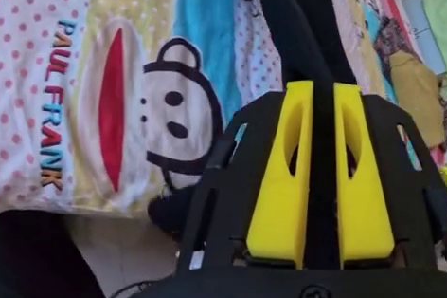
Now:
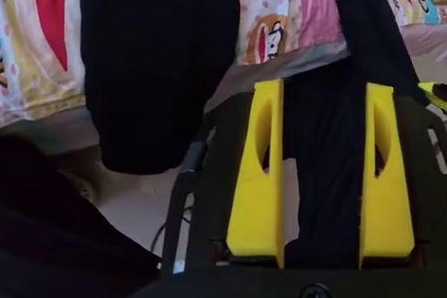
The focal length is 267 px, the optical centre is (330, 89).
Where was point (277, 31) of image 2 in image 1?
hidden
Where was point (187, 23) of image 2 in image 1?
hidden
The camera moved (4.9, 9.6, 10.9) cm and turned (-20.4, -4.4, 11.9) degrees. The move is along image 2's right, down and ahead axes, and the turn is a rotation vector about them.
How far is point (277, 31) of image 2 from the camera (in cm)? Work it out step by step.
Match in image 1: hidden, so can't triangulate
Depth by eye ≈ 38.7 cm
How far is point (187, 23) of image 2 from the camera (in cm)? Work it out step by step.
Match in image 1: hidden, so can't triangulate
Depth by eye ≈ 27.8 cm
